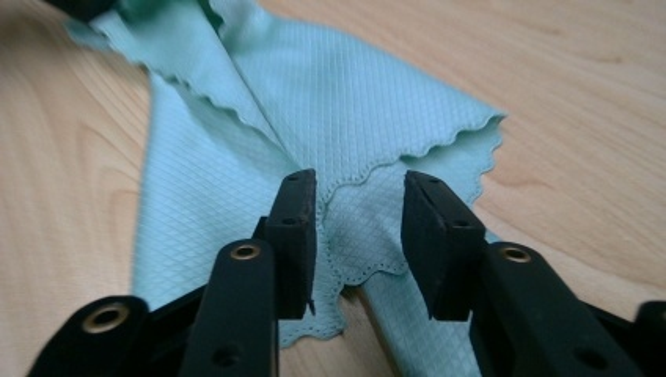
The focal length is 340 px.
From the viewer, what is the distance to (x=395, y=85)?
0.15 m

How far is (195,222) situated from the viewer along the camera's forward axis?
0.11 m

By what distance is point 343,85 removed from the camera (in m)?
0.15

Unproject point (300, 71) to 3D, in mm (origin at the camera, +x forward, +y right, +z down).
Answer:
(161, -15, -55)

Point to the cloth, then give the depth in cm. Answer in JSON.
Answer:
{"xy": [330, 102], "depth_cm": 15.0}

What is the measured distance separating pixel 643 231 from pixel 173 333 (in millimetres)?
150

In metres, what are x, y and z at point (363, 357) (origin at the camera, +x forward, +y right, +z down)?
(0.100, 0.009, 0.050)

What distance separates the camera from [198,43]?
16.5 cm

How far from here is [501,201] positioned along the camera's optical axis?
0.13 metres

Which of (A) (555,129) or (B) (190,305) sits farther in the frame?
(A) (555,129)

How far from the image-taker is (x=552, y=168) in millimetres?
135

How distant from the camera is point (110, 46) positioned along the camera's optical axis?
0.19m

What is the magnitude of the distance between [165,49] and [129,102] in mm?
32

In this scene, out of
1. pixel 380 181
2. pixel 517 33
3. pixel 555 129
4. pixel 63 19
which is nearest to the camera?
pixel 380 181

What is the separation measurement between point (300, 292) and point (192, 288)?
0.04 meters

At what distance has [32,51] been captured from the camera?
0.19 meters

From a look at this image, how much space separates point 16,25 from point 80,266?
0.600 ft
